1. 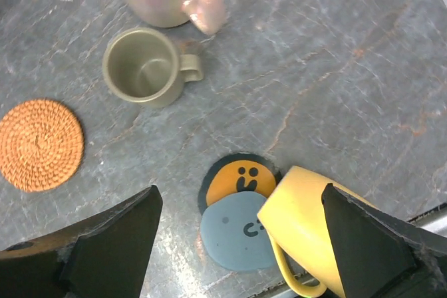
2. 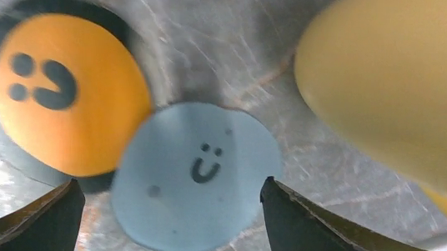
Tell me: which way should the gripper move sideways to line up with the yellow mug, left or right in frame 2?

Right.

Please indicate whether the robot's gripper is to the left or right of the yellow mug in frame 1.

Left.

